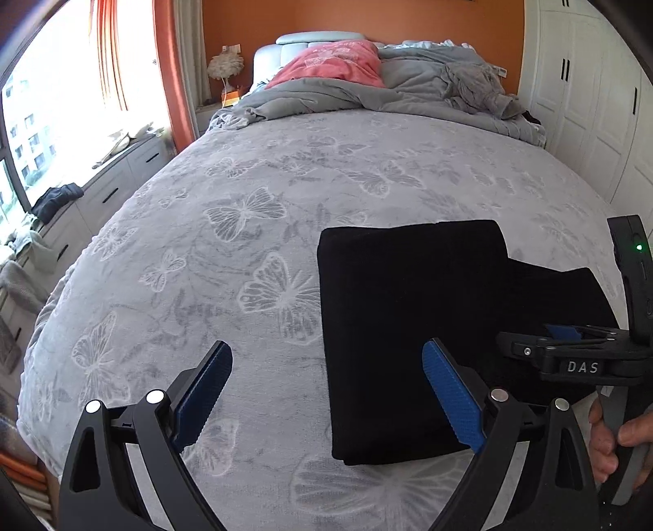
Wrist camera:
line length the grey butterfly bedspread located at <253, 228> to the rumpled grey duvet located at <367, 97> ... 0.903 meters
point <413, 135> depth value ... 0.658 meters
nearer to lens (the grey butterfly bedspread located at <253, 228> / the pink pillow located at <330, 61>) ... the grey butterfly bedspread
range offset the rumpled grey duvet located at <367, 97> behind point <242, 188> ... 0.451 meters
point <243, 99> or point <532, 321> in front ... point <532, 321>
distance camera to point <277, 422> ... 0.169 meters
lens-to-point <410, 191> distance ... 0.403 meters
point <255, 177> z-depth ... 0.437 meters
